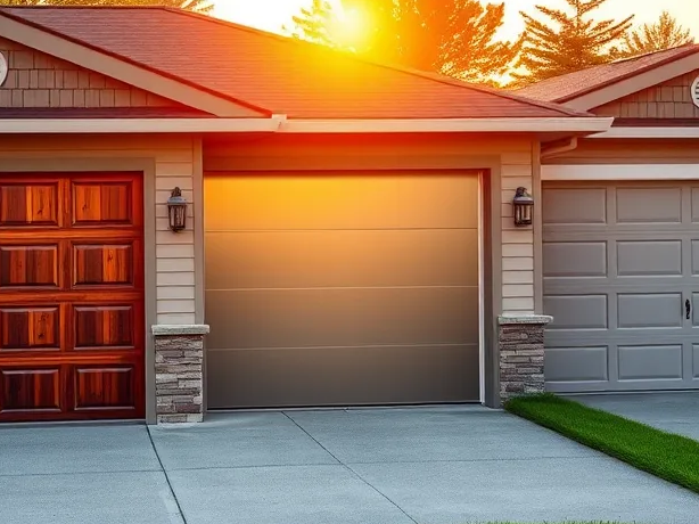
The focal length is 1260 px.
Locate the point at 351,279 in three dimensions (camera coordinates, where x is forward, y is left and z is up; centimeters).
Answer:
(1298, -2, -18)

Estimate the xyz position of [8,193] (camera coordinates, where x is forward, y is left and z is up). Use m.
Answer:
(11.81, 3.23, 0.65)

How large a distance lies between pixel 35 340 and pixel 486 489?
518cm

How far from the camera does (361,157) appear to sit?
12804 mm

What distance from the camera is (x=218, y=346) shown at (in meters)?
12.8

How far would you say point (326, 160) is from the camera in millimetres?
12763

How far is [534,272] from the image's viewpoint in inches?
516

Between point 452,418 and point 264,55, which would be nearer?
point 452,418

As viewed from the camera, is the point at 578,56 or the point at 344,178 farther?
the point at 578,56

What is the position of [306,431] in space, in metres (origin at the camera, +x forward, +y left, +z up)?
(11.45, 0.39, -1.54)

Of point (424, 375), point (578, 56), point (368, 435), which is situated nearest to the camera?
point (368, 435)

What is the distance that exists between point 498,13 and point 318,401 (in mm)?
37327

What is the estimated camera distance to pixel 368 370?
513 inches

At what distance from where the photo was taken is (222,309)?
42.0ft

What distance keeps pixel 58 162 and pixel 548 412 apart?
17.0 ft

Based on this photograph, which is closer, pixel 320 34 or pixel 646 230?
pixel 646 230

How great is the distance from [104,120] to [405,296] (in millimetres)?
3694

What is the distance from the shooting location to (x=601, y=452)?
1011 cm

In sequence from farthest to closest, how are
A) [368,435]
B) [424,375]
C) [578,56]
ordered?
[578,56], [424,375], [368,435]

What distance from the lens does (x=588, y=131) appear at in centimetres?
1263

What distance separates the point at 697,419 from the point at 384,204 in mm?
3749

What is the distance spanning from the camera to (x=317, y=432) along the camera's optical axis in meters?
11.4

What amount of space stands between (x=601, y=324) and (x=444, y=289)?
210cm
